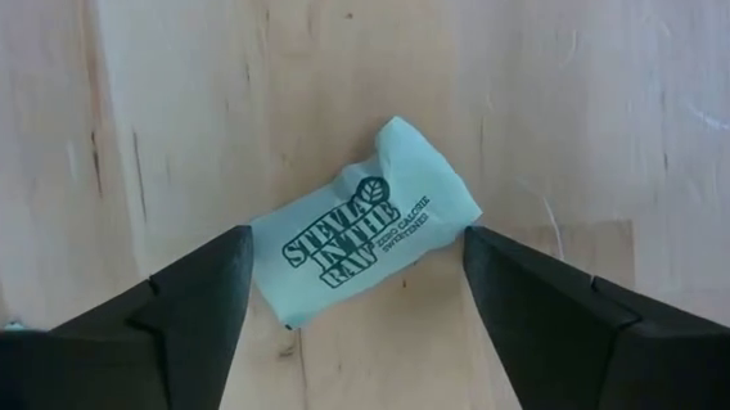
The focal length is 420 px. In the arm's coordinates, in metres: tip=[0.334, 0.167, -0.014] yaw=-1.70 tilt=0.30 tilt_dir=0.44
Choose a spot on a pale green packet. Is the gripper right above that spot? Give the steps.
Pale green packet: pixel (396, 208)
Where the gripper would land: (369, 247)
Error right in the image ≈ 0.007 m
Error up in the image ≈ 0.012 m
Image right, in the arm's axes = (cos(yaw), sin(yaw)) = (cos(-1.70), sin(-1.70)) = (-0.129, -0.992)
Image up, in the arm's axes = (-sin(yaw), cos(yaw)) = (0.992, -0.129)
Move = error right × image right + error up × image up = 0.007 × (-0.129, -0.992) + 0.012 × (0.992, -0.129) = (0.011, -0.008) m
New position = tip + move = (0.334, 0.167) + (0.011, -0.008) = (0.345, 0.159) m
Distance to move = √(0.011² + (-0.008)²) = 0.014 m
Lined up (within 0.02 m)? 0.014 < 0.02, so yes
